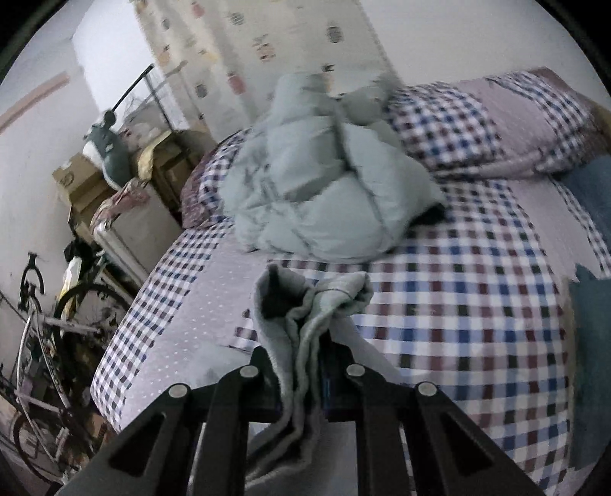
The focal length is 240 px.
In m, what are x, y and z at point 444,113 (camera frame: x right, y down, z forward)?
(0.420, -0.442, 0.487)

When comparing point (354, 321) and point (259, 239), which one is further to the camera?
point (259, 239)

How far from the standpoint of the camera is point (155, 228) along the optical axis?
3.768 ft

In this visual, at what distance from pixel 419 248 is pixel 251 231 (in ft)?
1.38

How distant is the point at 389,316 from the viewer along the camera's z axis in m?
0.39

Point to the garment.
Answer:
[306, 324]

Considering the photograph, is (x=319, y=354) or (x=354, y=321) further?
(x=354, y=321)

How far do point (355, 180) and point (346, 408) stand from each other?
0.47 meters

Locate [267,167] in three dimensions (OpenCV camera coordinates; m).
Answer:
(-0.101, -0.287, 0.653)

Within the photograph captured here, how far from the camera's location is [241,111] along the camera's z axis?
106.5 centimetres

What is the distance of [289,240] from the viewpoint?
0.54m

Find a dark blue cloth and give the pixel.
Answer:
[588,343]

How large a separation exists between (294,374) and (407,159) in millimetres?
479

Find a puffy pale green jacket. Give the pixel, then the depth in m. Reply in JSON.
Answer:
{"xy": [325, 198], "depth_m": 0.461}

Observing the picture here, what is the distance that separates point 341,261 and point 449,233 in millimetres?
259

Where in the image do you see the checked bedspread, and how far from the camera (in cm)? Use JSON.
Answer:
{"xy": [458, 324], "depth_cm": 32.2}

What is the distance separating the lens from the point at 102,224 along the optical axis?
2.910ft

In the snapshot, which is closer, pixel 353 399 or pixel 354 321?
pixel 353 399

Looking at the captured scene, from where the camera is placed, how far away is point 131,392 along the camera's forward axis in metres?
0.41

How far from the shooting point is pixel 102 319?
3.613ft

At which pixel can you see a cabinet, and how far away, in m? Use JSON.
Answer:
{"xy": [134, 229], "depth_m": 1.017}

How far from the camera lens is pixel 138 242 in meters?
1.04
